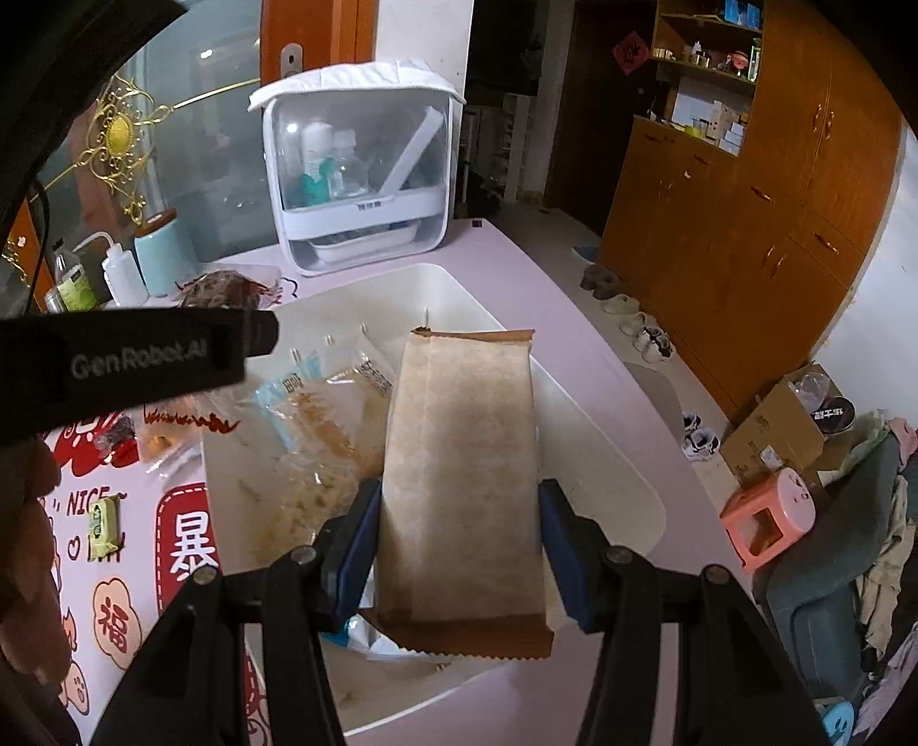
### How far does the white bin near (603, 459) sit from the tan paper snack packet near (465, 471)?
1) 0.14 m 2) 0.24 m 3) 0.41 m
1) 0.14 m

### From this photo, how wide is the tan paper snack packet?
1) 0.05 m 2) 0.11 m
1) 0.05 m

